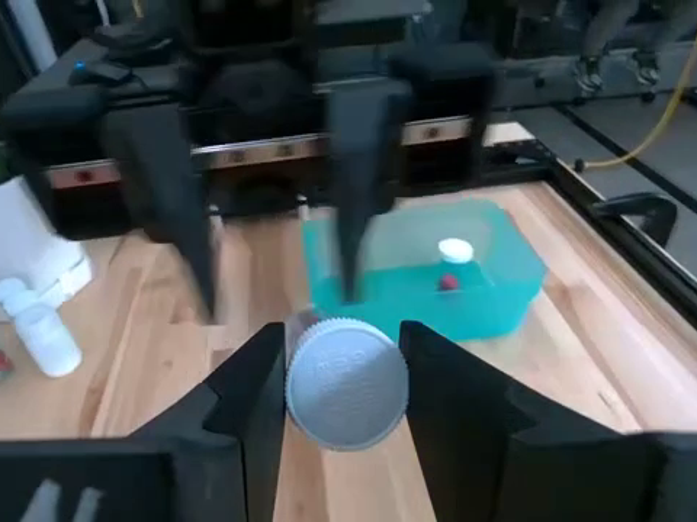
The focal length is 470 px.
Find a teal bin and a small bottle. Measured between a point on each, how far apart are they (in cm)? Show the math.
Teal bin: pixel (474, 312), depth ≈ 36.6 cm
Small bottle: pixel (44, 334), depth ≈ 37.2 cm
Difference in the image plane ≈ 34.1 cm
Depth difference = 37.2 - 36.6 = 0.6 cm
Distance = √(difference in the image plane² + depth difference²) = √(34.1² + 0.6²) = 34.1 cm
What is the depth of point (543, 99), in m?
2.947
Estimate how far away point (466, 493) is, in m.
0.070
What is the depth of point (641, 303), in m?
0.403
